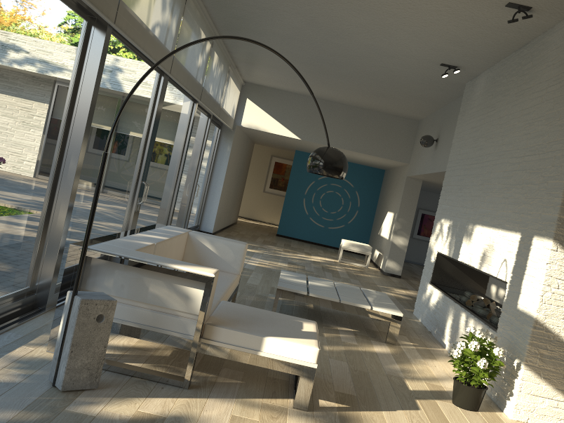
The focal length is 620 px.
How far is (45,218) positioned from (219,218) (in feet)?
27.2

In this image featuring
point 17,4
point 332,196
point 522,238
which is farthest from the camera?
point 332,196

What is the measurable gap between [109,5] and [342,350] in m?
3.24

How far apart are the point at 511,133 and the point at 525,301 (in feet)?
5.96

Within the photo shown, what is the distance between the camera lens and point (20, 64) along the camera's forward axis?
3.55 metres

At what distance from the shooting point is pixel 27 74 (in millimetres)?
3654

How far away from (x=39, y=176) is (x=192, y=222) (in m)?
7.26

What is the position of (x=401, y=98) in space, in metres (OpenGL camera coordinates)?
(1.94, 1.83, -10.01)

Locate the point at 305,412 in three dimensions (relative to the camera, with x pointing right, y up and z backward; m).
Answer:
(0.14, -1.15, -3.59)

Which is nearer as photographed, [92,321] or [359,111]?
[92,321]

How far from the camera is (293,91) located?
466 inches

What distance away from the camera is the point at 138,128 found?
5.87 metres

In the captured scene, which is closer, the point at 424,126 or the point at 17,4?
the point at 17,4

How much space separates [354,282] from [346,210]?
5.67m

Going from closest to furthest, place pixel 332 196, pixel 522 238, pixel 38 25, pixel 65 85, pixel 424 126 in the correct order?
pixel 38 25
pixel 65 85
pixel 522 238
pixel 424 126
pixel 332 196

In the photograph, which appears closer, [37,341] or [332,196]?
[37,341]

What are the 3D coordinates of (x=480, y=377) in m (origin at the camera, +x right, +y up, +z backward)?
(1.38, -1.15, -4.32)

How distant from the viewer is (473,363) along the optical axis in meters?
4.32

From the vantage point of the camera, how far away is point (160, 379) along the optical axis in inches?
139

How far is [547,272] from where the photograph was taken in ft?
14.1

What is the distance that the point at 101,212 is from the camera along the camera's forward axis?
5.34 metres

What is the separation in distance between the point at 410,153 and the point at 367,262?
236 cm

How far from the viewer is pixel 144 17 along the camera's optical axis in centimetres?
507
